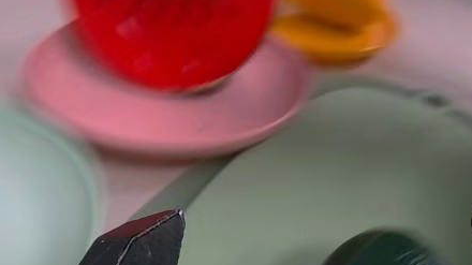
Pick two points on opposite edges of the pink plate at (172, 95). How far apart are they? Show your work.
Real size ≈ 17.0 cm
Edges: (25, 86), (303, 103)
Size in the image = sqrt((303 - 25)^2 + (103 - 86)^2) = 279 px
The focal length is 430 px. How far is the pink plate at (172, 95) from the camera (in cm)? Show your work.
Distance = focal length * real size / size in the image = 430 * 17.0 / 279 = 26.2 cm
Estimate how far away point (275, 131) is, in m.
0.279
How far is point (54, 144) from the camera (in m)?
0.227
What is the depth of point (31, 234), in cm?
19.6
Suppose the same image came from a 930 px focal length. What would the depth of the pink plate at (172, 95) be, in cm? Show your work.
Distance = focal length * real size / size in the image = 930 * 17.0 / 279 = 56.7 cm
